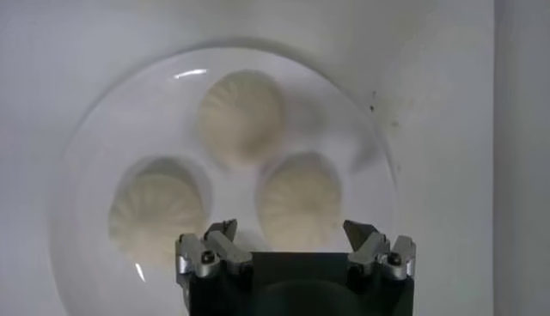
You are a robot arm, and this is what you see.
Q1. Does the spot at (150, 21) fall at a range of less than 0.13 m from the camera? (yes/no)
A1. No.

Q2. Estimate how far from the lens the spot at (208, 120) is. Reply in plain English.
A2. It's roughly 0.274 m from the lens.

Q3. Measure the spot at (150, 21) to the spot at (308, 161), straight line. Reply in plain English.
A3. Straight line: 0.210 m.

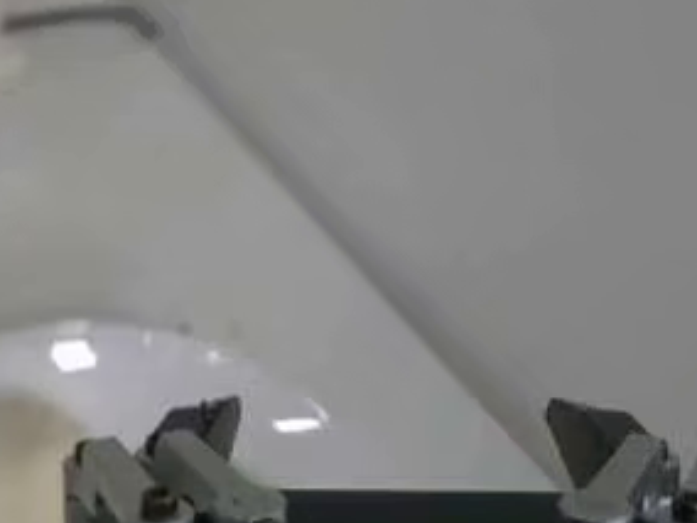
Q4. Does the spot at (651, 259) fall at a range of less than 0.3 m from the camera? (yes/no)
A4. No.

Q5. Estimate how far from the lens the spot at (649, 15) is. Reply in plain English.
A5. It's roughly 0.443 m from the lens.

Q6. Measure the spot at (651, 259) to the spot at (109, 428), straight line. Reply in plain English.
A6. Straight line: 0.327 m.

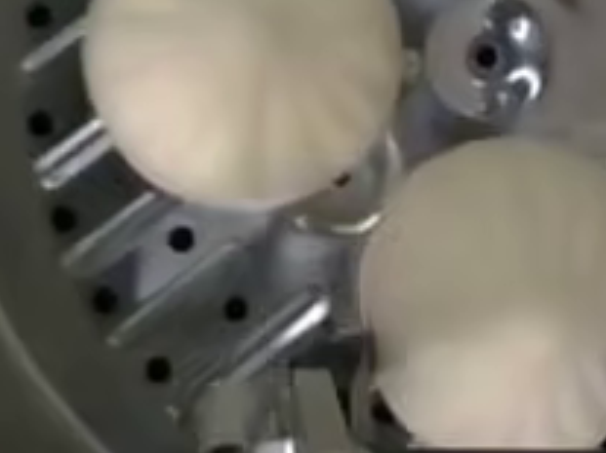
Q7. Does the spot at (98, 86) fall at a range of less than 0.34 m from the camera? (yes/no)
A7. Yes.

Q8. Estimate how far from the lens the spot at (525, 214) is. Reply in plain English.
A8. It's roughly 0.233 m from the lens.

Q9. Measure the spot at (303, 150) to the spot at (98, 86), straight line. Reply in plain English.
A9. Straight line: 0.050 m.

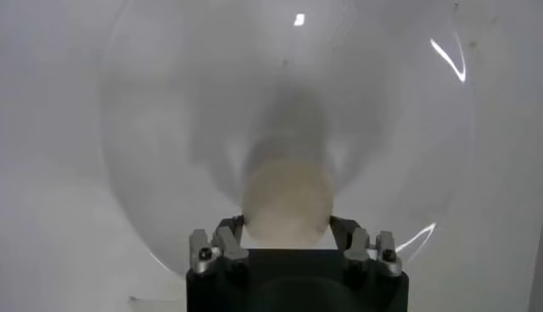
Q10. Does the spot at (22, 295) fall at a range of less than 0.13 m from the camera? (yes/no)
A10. No.

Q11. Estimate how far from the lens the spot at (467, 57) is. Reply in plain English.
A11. It's roughly 0.277 m from the lens.

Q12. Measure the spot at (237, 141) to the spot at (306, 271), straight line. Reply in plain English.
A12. Straight line: 0.128 m.

